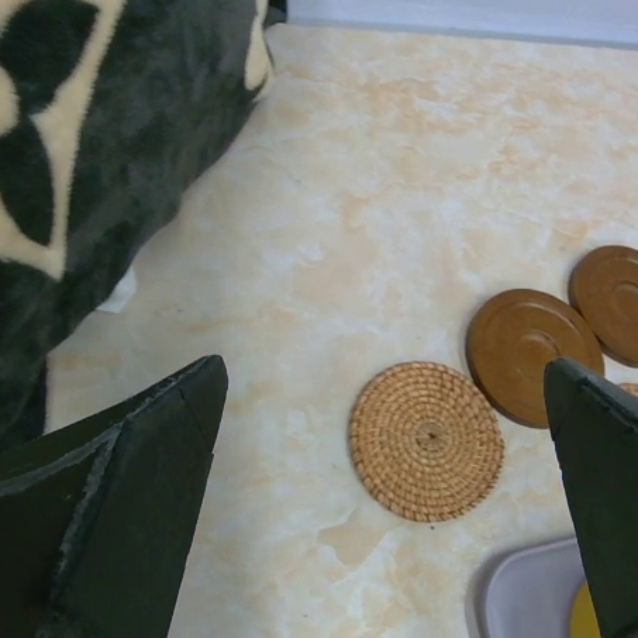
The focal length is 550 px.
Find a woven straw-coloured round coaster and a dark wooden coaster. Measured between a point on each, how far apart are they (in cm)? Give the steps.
Woven straw-coloured round coaster: at (426, 441), depth ≈ 36.8 cm
Dark wooden coaster: at (523, 328), depth ≈ 42.2 cm
Gap across the image ≈ 10.7 cm
Depth gap = 42.2 - 36.8 = 5.4 cm
Straight-line distance = sqrt(gap across the image^2 + depth gap^2) = sqrt(10.7^2 + 5.4^2) = 12.0 cm
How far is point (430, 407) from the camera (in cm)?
37.9
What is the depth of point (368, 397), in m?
0.373
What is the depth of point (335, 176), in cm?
45.7
